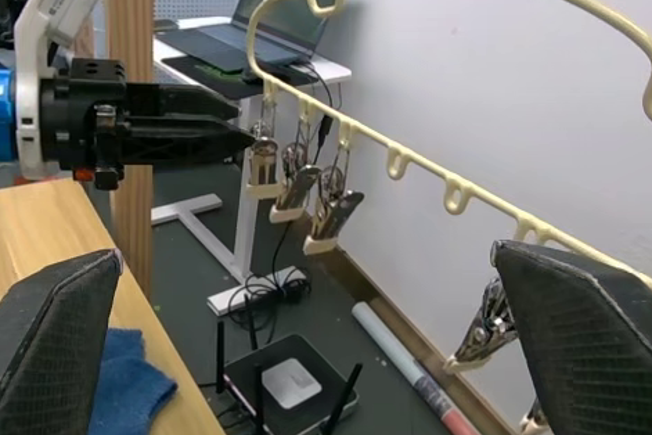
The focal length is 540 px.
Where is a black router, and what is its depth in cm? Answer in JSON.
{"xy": [291, 385], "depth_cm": 110.3}
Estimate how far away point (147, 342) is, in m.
0.474
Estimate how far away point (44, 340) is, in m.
0.071
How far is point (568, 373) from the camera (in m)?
0.081
